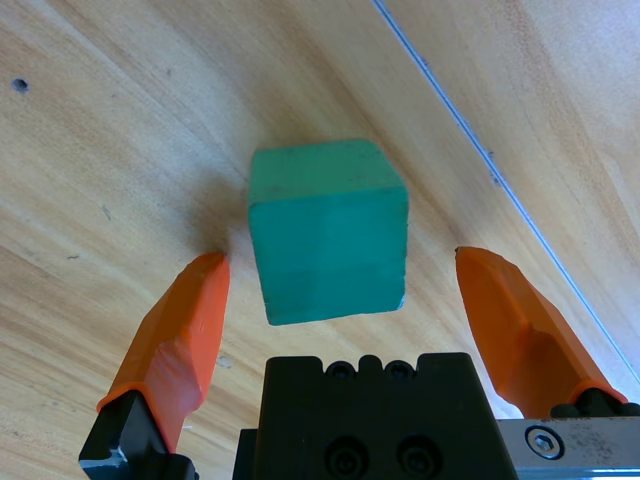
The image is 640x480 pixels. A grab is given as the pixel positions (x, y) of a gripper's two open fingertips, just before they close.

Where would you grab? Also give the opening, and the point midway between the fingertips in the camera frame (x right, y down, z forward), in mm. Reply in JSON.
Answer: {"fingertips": [[225, 224], [415, 200]], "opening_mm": 63, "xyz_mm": [1, -10, 130]}

